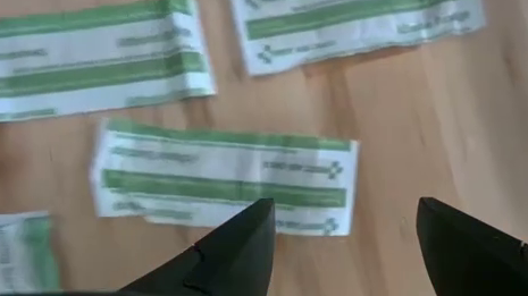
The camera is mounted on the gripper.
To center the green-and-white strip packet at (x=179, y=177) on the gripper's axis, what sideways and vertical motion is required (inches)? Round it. 2 inches left, 0 inches up
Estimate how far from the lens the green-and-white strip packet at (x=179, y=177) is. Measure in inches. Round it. 5 inches
